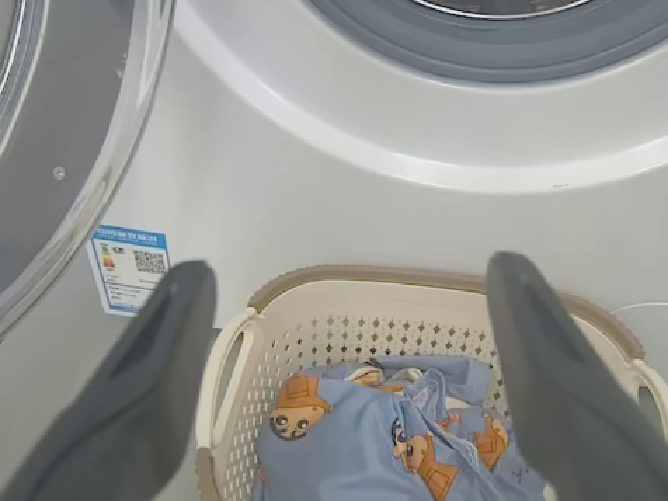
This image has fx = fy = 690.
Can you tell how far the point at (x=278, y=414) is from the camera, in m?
Approx. 0.517 m.
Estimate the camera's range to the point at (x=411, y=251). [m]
Approx. 0.526 m.
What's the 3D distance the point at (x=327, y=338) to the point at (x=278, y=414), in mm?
Approx. 75 mm.
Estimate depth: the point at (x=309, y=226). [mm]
Approx. 520 mm.
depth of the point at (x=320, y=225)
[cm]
Approx. 51.9 cm.
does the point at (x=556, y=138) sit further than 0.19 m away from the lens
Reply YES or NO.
YES.
